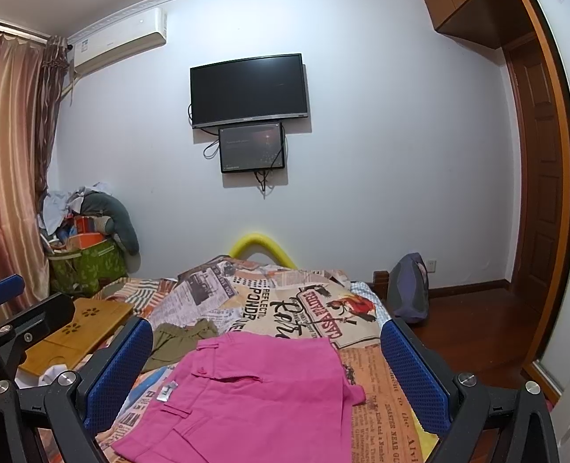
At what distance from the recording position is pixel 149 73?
5.173 ft

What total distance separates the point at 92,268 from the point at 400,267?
6.638ft

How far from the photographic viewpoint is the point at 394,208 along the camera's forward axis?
1.731m

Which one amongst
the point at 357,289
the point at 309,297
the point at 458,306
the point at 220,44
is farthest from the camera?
the point at 458,306

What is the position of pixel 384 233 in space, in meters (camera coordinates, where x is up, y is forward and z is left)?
(-0.010, 1.770, -0.680)

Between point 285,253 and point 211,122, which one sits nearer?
point 211,122

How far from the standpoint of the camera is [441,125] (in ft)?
5.247

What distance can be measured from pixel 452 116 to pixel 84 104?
2.863 m

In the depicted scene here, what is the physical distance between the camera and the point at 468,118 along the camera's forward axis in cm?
157.3

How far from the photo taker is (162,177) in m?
1.734

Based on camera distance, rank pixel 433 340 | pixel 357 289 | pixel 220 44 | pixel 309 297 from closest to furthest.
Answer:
1. pixel 309 297
2. pixel 357 289
3. pixel 433 340
4. pixel 220 44

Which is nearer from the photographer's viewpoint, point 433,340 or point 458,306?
point 433,340

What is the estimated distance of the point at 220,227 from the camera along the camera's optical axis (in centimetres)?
179.3

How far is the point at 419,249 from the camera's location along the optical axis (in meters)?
1.785

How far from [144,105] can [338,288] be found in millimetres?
1788

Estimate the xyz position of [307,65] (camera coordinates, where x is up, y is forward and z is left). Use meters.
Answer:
(1.096, 1.556, -0.166)

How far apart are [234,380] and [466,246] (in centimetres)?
201.5

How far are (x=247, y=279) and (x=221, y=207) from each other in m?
0.911

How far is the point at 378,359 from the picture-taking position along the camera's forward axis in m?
0.531

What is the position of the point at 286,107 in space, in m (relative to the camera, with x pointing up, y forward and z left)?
(0.764, 1.557, -0.020)

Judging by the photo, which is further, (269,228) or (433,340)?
(269,228)

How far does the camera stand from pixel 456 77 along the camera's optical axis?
151.0cm

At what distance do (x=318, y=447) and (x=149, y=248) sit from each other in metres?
1.876
